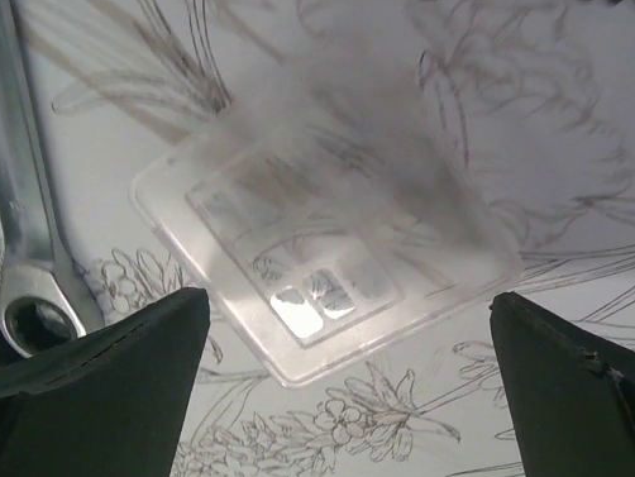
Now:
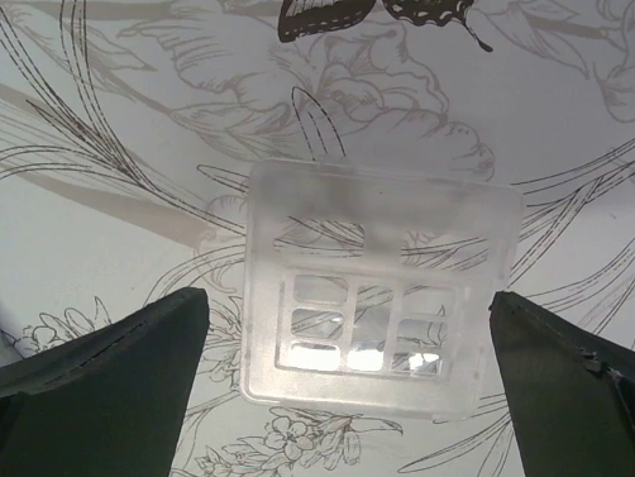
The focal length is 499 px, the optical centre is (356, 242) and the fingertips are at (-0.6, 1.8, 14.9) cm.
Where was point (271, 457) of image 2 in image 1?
[317, 436]
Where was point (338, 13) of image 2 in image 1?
out of view
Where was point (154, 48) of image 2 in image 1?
out of view
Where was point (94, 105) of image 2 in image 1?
[203, 39]
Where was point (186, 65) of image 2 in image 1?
[310, 8]
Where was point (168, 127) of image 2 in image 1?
[277, 75]
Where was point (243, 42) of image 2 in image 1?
out of view
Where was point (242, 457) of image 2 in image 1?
[288, 430]
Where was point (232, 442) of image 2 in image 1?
[281, 413]
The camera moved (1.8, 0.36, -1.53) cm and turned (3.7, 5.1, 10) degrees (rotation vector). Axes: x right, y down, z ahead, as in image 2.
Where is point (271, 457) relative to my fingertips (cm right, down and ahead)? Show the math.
In image 1: (317, 436)
Lens distortion: small
Without the rotation = (317, 436) rotated by (-3.7, -5.1, -10) degrees = (309, 484)
Disparity in x = 309 − 271 = 38 px
Pixels from centre = 309 − 356 = -47 px
Depth = (focal length × move right − pixels from centre × move ahead) / disparity = (499 × 1.8 − (-47) × (-1.53)) / 38 = (898.2 − 71.91) / 38 = 826.29 / 38 = 21.7 cm
Right of the camera = (x − centre x) × depth / focal length = (271 − 356) × 21.7 / 499 = -3.7 cm
Down from the camera = (y − centre y) × depth / focal length = (457 − 242) × 21.7 / 499 = 9.3 cm
Offset = (right, down, depth) − fingertips = (-3.7, 9.3, 21.7) − (-0.6, 1.8, 14.9) = (-3.1, 7.5, 6.8) cm
Between the fingers? no
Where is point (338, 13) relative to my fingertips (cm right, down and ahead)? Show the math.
In image 1: out of view, so can't triangulate
Depth by eye ≈ 15.2 cm
Right of the camera = (x − centre x) × depth / focal length = (338 − 356) × 15.2 / 499 = -0.5 cm
Down from the camera = (y − centre y) × depth / focal length = (13 − 242) × 15.2 / 499 = -7.0 cm
Offset = (right, down, depth) − fingertips = (-0.5, -7.0, 15.2) − (-0.6, 1.8, 14.9) = (0.1, -8.8, 0.3) cm
Between the fingers? no
